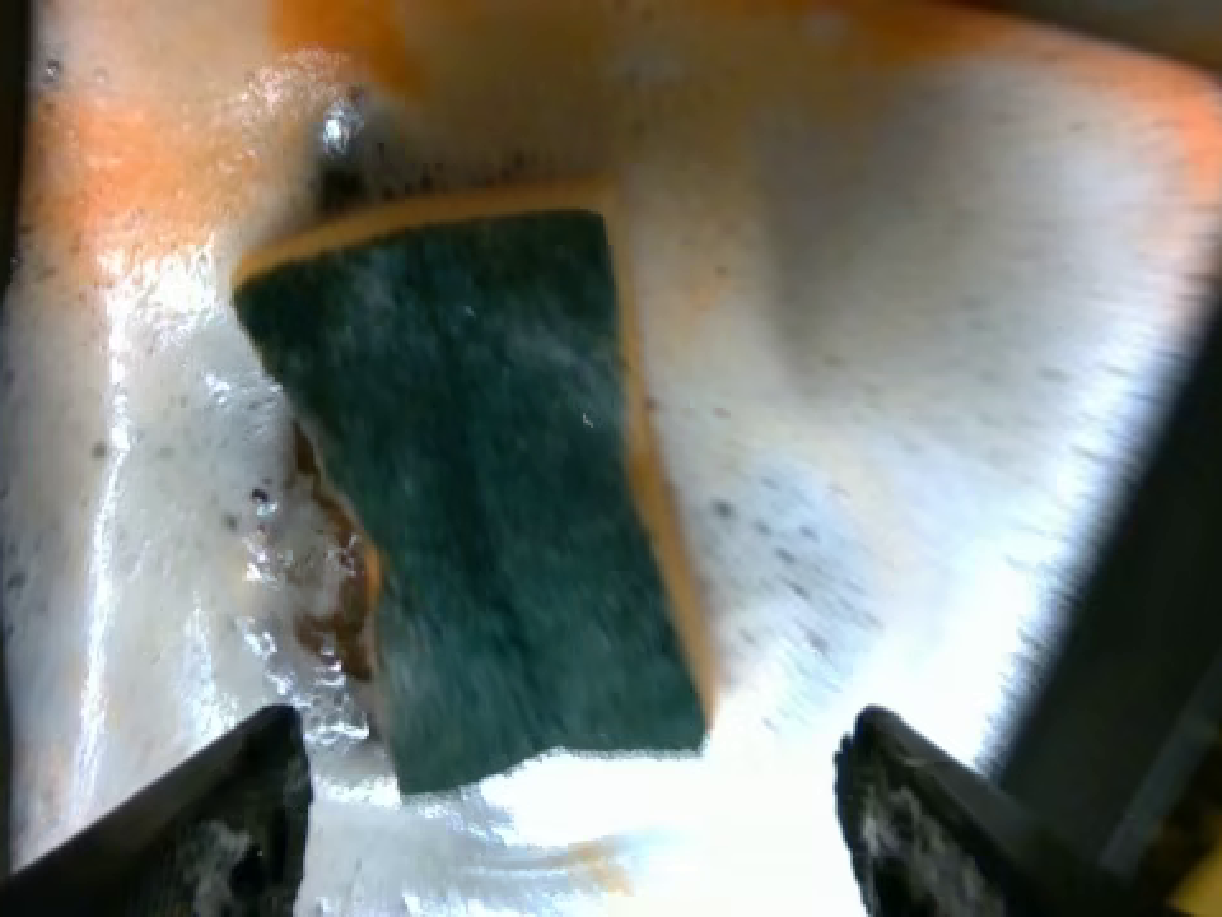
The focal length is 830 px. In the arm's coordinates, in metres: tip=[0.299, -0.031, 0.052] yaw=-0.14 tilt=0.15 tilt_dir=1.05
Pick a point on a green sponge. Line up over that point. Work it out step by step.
Green sponge: pixel (479, 497)
Spot straight below the gripper: (558, 626)
Error right in the picture ≈ -0.011 m
Error up in the picture ≈ 0.021 m
Picture right, in the arm's axes = (cos(yaw), sin(yaw)) = (cos(-0.14), sin(-0.14)) = (0.990, -0.140)
Picture up, in the arm's axes = (-sin(yaw), cos(yaw)) = (0.140, 0.990)
Move = error right × picture right + error up × picture up = -0.011 × (0.990, -0.140) + 0.021 × (0.140, 0.990) = (-0.008, 0.022) m
Goal = tip + move = (0.299, -0.031) + (-0.008, 0.022) = (0.291, -0.009) m
Distance to move = √((-0.008)² + 0.022²) = 0.023 m
Already lined up (within 0.02 m)? 0.023 ≥ 0.02, so no
